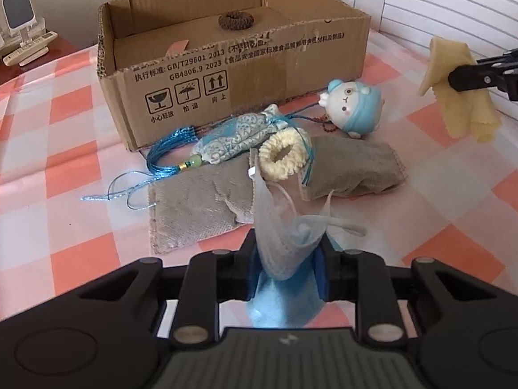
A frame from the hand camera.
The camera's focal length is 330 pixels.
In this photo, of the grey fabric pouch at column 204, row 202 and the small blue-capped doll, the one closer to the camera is the grey fabric pouch.
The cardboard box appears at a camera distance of 28 cm.
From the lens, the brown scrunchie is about 42 cm away.
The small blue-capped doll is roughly 5 cm across.
